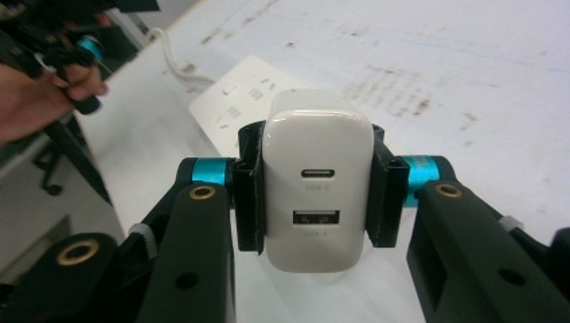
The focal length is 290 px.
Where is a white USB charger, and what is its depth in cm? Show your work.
Location: (317, 182)
Edges: (266, 181), (369, 181)
Size in the image = 369 - 266 = 103 px
Real size ≈ 3.2 cm
Depth = focal length * real size / size in the image = 290 * 3.2 / 103 = 9.0 cm
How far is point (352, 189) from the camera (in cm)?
9.1
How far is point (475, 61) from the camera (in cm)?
21.9
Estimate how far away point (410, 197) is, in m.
0.09
